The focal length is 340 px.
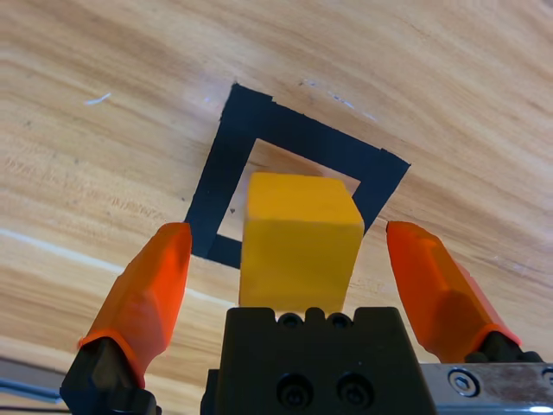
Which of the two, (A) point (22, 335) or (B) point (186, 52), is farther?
(A) point (22, 335)

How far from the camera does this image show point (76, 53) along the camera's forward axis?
15.5cm

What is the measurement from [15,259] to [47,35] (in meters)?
0.136

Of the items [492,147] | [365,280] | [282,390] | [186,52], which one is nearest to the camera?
[282,390]

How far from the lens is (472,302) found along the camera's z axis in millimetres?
96

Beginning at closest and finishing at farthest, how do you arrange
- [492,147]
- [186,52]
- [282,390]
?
1. [282,390]
2. [186,52]
3. [492,147]

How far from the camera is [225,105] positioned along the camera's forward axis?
6.60 inches

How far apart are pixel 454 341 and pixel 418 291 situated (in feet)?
0.066

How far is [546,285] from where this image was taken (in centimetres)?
22.6

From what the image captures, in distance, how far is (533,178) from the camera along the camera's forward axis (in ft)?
0.620

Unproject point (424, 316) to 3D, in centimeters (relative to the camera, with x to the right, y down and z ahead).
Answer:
(4.9, 3.4, 11.2)

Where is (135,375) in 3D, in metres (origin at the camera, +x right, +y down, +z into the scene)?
(-0.038, 0.043, 0.090)

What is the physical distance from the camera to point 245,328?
0.250 feet

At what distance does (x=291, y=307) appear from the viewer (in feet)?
0.420

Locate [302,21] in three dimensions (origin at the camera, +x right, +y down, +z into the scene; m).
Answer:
(0.012, -0.087, 0.151)

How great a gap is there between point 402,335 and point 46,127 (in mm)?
188

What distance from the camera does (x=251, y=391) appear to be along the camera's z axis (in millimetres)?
63

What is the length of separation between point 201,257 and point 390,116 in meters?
0.134

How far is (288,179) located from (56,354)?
22.8 centimetres

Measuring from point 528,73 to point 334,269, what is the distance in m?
0.141

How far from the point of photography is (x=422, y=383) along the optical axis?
0.214 feet

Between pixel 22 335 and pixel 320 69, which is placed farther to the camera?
pixel 22 335

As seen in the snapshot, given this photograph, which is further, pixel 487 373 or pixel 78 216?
pixel 78 216
